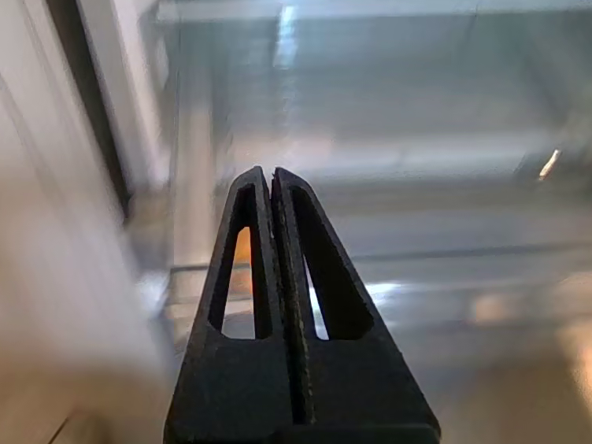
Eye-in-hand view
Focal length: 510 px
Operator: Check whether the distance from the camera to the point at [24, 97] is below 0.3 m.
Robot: No.
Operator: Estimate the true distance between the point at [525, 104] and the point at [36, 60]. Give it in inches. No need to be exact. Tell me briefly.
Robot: The point at [525, 104] and the point at [36, 60] sit about 22 in from each other.
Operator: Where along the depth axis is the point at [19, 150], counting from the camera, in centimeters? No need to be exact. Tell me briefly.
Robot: Looking through the camera, the point at [19, 150] is about 55 cm away.
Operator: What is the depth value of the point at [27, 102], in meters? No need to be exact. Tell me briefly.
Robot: Along the camera's viewing axis, the point at [27, 102] is 0.49 m out.
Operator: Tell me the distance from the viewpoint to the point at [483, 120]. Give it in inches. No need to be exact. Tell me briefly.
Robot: From where the picture was taken, the point at [483, 120] is about 25 in away.
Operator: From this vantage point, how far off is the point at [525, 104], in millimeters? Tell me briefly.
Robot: The point at [525, 104] lies at roughly 643 mm from the camera.
